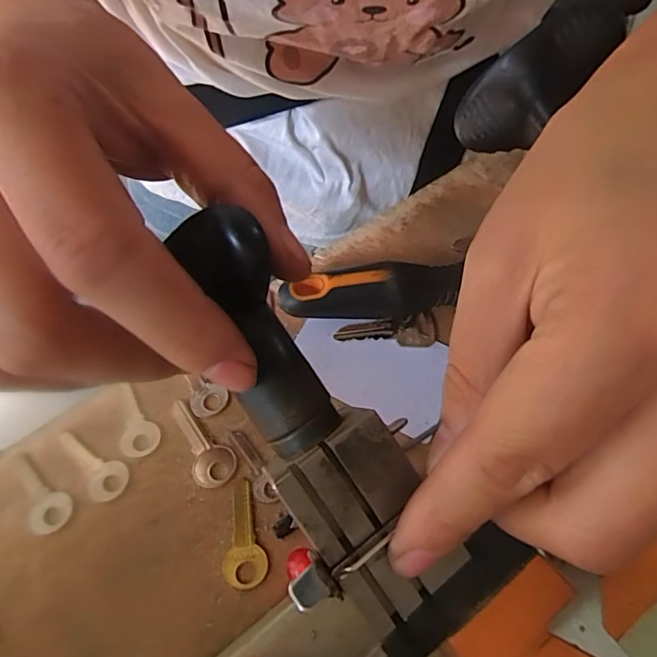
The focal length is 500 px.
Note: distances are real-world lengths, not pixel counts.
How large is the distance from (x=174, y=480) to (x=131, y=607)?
54 millimetres

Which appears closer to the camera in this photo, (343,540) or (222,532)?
(343,540)

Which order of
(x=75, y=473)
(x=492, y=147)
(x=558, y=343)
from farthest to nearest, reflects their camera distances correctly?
(x=75, y=473) > (x=492, y=147) > (x=558, y=343)

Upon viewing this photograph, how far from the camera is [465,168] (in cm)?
31.2

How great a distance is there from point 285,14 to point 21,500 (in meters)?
0.239

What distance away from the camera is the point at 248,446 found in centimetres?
24.3

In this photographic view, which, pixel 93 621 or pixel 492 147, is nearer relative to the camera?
pixel 492 147

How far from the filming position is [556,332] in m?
0.083

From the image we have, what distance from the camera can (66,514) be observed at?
0.750 ft

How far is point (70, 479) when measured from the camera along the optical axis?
236 mm

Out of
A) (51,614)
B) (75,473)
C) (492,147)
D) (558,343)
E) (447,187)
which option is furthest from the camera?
(447,187)

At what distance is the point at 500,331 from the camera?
10.8cm

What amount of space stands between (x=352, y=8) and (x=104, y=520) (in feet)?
0.784

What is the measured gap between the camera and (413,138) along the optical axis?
319 mm

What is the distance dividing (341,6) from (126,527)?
23.5 cm

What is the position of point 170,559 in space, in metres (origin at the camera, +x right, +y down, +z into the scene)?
(-0.072, 0.105, 0.224)

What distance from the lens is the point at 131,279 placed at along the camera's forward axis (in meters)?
0.089

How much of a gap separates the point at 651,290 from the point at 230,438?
205 millimetres

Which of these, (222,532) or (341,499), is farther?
(222,532)

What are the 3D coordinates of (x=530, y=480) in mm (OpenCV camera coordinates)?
(37, 28, 91)

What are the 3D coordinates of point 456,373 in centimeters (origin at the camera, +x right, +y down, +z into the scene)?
(3.0, 1.0, 11.5)

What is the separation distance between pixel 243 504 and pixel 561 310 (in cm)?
18.9

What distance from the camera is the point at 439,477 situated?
0.102m
